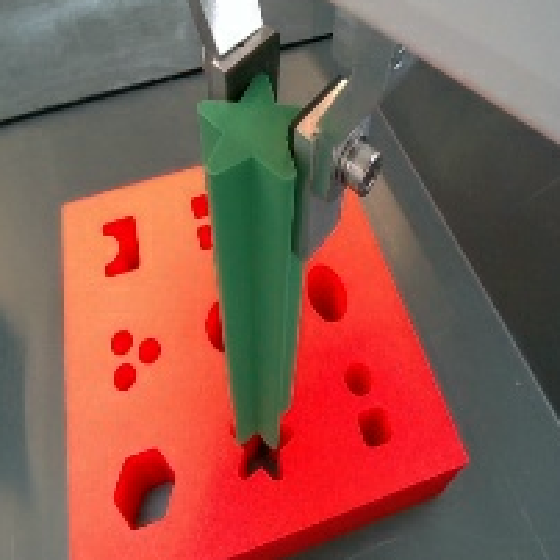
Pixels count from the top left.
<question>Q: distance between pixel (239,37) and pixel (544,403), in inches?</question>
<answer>12 inches</answer>
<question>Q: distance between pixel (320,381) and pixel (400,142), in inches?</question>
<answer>10 inches</answer>
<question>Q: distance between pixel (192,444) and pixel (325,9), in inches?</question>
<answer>17 inches</answer>
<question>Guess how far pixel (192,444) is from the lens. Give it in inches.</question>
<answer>10 inches</answer>
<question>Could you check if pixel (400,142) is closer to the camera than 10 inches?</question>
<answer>No</answer>
